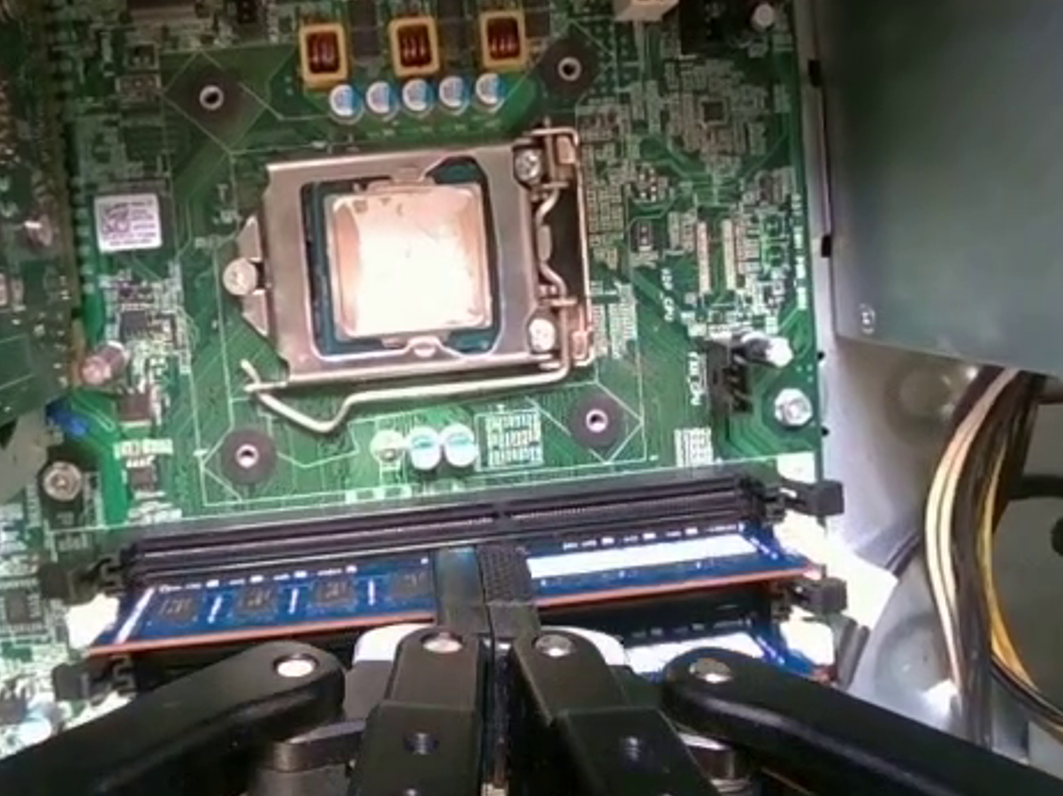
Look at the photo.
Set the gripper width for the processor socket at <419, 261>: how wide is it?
5.1 cm
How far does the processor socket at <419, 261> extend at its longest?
7.3 cm
